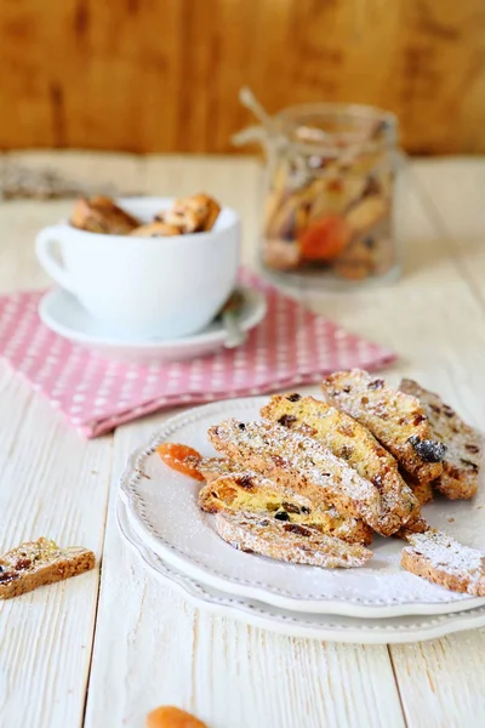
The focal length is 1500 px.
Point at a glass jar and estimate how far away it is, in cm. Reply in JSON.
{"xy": [330, 193], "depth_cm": 102.6}
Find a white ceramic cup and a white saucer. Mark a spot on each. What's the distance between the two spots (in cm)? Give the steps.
White ceramic cup: at (147, 273), depth ≈ 88.3 cm
White saucer: at (138, 350), depth ≈ 87.9 cm
Offset in the image plane ≈ 4.5 cm
Depth offset = 88.3 - 87.9 = 0.4 cm
Straight-line distance = sqrt(offset in the image plane^2 + depth offset^2) = sqrt(4.5^2 + 0.4^2) = 4.5 cm
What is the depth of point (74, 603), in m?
0.68
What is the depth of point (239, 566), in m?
0.66
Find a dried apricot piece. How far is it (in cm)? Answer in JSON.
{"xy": [324, 238], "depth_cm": 103.2}
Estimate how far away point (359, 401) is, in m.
0.74
